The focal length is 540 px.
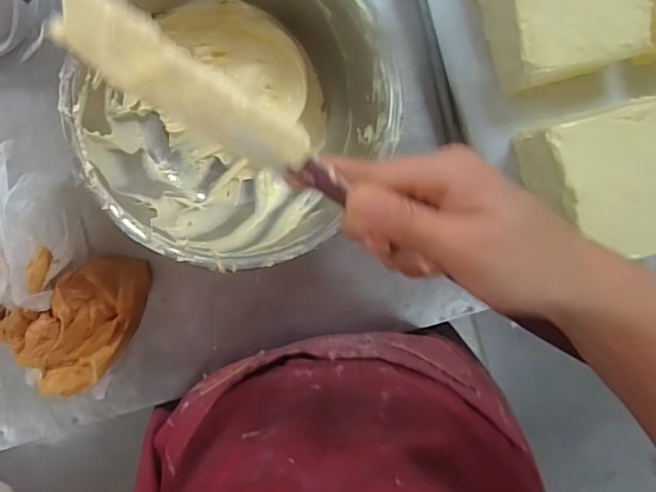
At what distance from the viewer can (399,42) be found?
1.803ft

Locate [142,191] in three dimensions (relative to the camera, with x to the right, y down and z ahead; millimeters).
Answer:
(-171, -49, 475)

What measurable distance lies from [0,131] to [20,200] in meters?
0.073

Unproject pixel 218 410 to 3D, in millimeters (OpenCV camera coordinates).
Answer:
(-88, 127, 433)

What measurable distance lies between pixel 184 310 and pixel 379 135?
0.261 metres

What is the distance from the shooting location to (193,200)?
1.713 feet

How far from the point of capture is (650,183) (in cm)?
51.3

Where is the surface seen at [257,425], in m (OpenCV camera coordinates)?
(-0.050, 0.122, 0.385)

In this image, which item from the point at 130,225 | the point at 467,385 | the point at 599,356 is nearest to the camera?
the point at 599,356

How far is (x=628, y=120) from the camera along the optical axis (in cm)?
51.3

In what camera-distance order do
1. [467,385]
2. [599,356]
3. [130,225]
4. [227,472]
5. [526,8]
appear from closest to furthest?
1. [599,356]
2. [227,472]
3. [130,225]
4. [526,8]
5. [467,385]

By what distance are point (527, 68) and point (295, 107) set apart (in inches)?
8.02

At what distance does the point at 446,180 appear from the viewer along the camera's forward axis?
248 mm

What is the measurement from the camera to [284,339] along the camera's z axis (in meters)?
0.555

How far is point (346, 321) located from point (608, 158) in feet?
0.930

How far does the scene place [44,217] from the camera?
0.471m

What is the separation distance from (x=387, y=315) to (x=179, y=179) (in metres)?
0.251

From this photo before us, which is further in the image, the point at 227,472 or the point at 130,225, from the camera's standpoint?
the point at 130,225

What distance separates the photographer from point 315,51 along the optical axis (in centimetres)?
51.6

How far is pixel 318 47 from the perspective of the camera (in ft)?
1.679

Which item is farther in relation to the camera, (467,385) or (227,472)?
(467,385)

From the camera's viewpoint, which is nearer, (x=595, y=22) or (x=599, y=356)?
(x=599, y=356)

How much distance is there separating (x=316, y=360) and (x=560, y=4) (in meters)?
0.356
